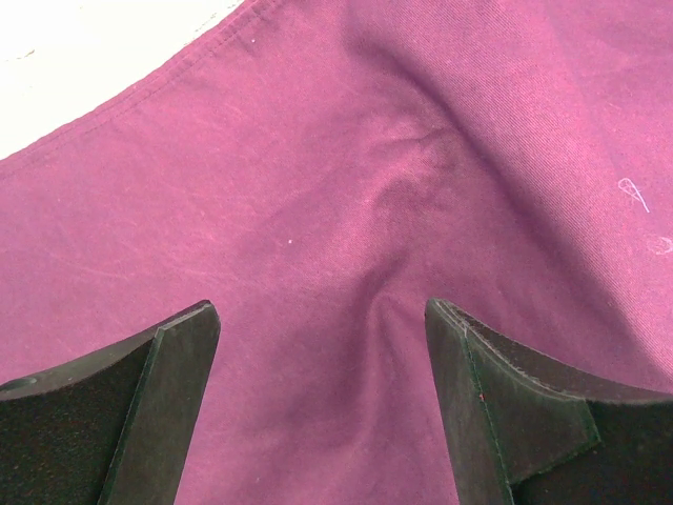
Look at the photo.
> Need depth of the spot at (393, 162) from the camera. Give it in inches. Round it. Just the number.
8
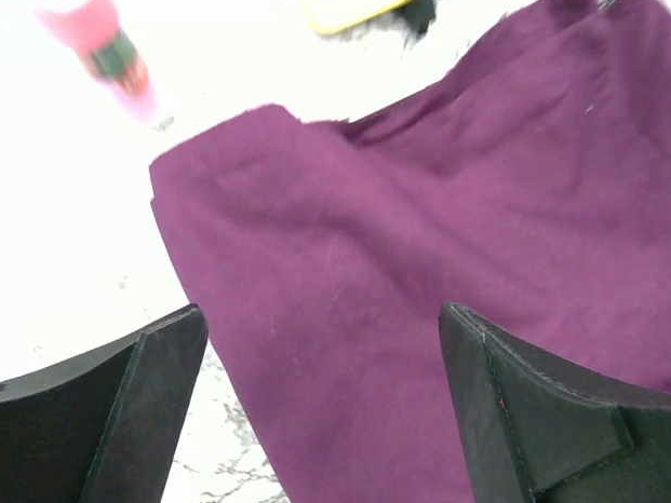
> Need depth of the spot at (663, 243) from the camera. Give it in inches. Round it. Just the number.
11
